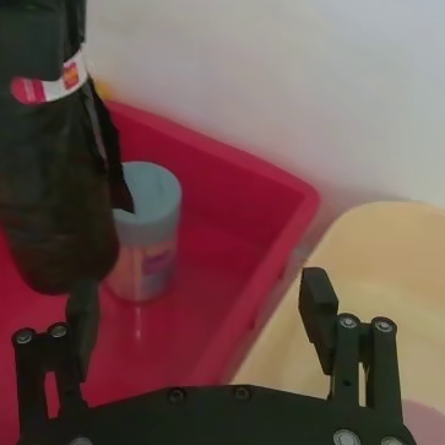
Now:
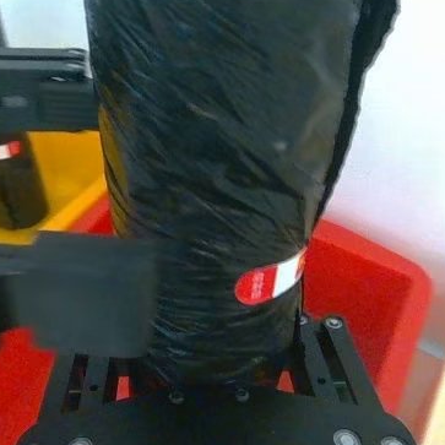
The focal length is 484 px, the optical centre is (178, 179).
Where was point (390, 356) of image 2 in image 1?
[276, 244]
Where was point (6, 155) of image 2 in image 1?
out of view
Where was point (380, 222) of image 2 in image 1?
[285, 152]
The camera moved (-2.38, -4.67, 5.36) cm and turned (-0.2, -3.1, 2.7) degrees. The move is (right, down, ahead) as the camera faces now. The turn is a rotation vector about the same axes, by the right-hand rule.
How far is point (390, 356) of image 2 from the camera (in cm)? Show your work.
Same point in image 1: (276, 244)
Lens distortion: small
Without the rotation = (276, 244) rotated by (0.2, 3.1, -2.7) degrees = (306, 238)
Parallax in y = 238 − 356 = -118 px
Pixels from centre = 238 − 179 = 59 px
Depth = (focal length × move down − pixels from centre × move ahead) / parallax = (484 × (-4.67) − 59 × 5.36) / (-118) = (-2260.28 − 316.24) / (-118) = -2576.52 / (-118) = 21.8 cm
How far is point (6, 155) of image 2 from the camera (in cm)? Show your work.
Same point in image 1: out of view, so can't triangulate
Depth by eye ≈ 31.0 cm
